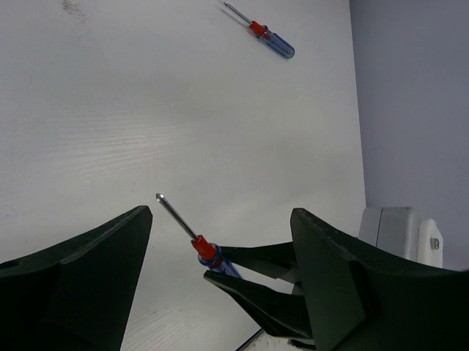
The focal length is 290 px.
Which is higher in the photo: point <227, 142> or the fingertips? Point <227, 142> is higher in the photo.
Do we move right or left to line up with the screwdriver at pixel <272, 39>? Right, that's it.
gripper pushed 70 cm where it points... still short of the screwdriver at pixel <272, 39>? No
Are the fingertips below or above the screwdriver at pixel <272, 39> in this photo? In the photo, the fingertips are below the screwdriver at pixel <272, 39>.
